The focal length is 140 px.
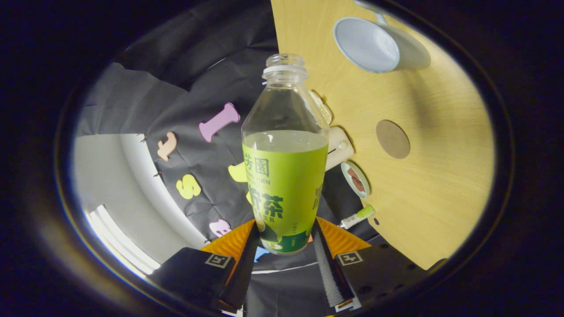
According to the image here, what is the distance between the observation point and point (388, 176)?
374mm

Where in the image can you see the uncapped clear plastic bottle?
[284, 154]

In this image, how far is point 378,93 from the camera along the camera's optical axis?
21.1 centimetres

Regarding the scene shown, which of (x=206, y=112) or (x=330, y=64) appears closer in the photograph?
(x=330, y=64)

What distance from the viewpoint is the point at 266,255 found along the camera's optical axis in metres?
0.888

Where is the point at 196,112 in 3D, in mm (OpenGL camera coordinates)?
(-624, 389, -785)

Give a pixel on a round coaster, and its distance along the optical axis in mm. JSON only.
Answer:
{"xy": [392, 139], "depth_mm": 262}

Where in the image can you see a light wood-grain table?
[440, 185]

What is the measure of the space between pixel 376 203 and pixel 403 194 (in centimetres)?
31.5

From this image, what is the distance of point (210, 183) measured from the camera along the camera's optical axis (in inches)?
34.78

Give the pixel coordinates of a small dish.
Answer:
(356, 179)

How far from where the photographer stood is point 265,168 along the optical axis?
83mm

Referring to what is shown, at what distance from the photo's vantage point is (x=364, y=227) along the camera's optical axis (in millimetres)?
748

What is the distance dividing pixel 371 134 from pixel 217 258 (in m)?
0.446

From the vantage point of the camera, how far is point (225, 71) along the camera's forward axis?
27.21 inches

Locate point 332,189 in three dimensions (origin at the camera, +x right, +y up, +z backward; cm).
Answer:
(26.4, -18.2, -76.5)

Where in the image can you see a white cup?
[374,44]

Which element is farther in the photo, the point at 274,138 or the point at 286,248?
the point at 286,248

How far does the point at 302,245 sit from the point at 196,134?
992 mm

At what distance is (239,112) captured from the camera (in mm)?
767

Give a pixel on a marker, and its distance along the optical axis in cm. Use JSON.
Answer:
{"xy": [358, 217], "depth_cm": 53.3}

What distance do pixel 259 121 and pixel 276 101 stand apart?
1.8 centimetres

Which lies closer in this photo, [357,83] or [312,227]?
[312,227]
